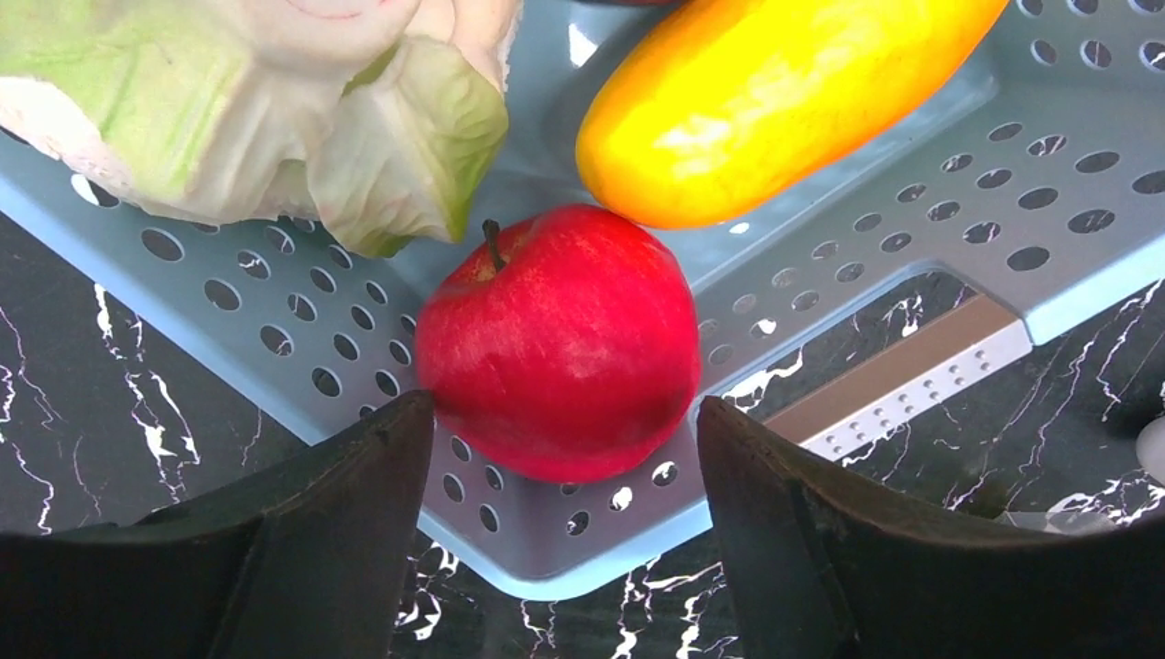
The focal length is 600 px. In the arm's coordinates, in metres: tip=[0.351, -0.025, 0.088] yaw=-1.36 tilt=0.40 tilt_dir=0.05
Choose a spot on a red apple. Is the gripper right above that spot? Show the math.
Red apple: at (558, 342)
Where the gripper would land: (562, 405)
Error right in the image ~ -0.001 m
Error up in the image ~ 0.022 m
Image right, in the arm's axes = (cos(yaw), sin(yaw)) = (cos(-1.36), sin(-1.36)) = (0.209, -0.978)
Image up, in the arm's axes = (-sin(yaw), cos(yaw)) = (0.978, 0.209)
Move = error right * image right + error up * image up = -0.001 * (0.209, -0.978) + 0.022 * (0.978, 0.209) = (0.021, 0.006) m
New position = tip + move = (0.351, -0.025) + (0.021, 0.006) = (0.372, -0.019) m
Length of the move = sqrt(0.021**2 + 0.006**2) = 0.022 m
Lined up (within 0.02 m)? 0.022 >= 0.02, so no
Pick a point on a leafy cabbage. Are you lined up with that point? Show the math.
Leafy cabbage: at (275, 110)
Where the gripper would land: (562, 405)
Error right in the image ~ -0.048 m
Error up in the image ~ 0.073 m
Image right, in the arm's axes = (cos(yaw), sin(yaw)) = (cos(-1.36), sin(-1.36)) = (0.209, -0.978)
Image up, in the arm's axes = (-sin(yaw), cos(yaw)) = (0.978, 0.209)
Move = error right * image right + error up * image up = -0.048 * (0.209, -0.978) + 0.073 * (0.978, 0.209) = (0.061, 0.062) m
New position = tip + move = (0.351, -0.025) + (0.061, 0.062) = (0.412, 0.037) m
Length of the move = sqrt(0.061**2 + 0.062**2) = 0.087 m
Lined up (within 0.02 m)? 0.087 >= 0.02, so no
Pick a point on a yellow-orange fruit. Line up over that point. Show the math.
Yellow-orange fruit: at (768, 95)
Where the gripper would land: (562, 405)
Error right in the image ~ 0.045 m
Error up in the image ~ 0.072 m
Image right, in the arm's axes = (cos(yaw), sin(yaw)) = (cos(-1.36), sin(-1.36)) = (0.209, -0.978)
Image up, in the arm's axes = (-sin(yaw), cos(yaw)) = (0.978, 0.209)
Move = error right * image right + error up * image up = 0.045 * (0.209, -0.978) + 0.072 * (0.978, 0.209) = (0.080, -0.029) m
New position = tip + move = (0.351, -0.025) + (0.080, -0.029) = (0.431, -0.054) m
Length of the move = sqrt(0.080**2 + (-0.029)**2) = 0.085 m
Lined up before the move (within 0.02 m)? 0.085 >= 0.02, so no
